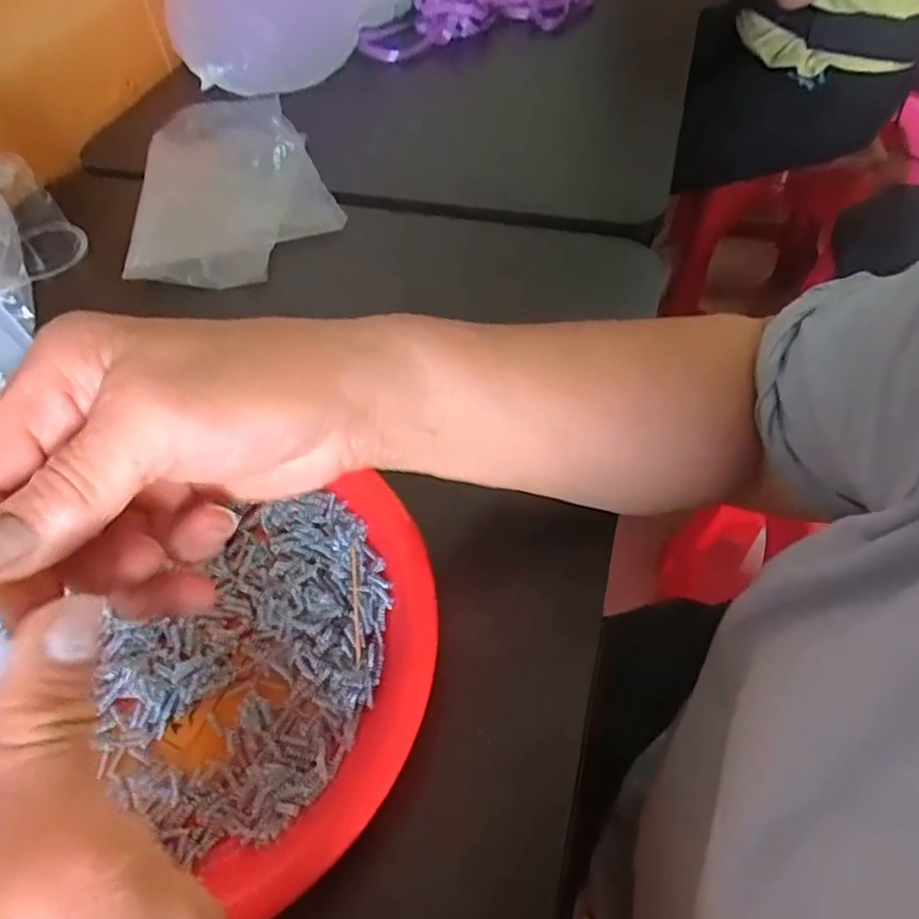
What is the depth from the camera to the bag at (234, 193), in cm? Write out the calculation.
Opposite edges: (135, 214), (346, 216)
Actual size across the line of sight: about 15.9 cm
Apparent size = sqrt((346 - 135)^2 + (216 - 214)^2) = 211 px
Focal length: about 680 px
Distance from the camera = focal length * actual size / apparent size = 680 * 15.9 / 211 = 51.2 cm
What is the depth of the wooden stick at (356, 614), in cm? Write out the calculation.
Opposite edges: (353, 545), (358, 667)
Actual size across the line of sight: about 5.3 cm
Apparent size = sqrt((358 - 353)^2 + (667 - 545)^2) = 122 px
Distance from the camera = focal length * actual size / apparent size = 680 * 5.3 / 122 = 29.5 cm
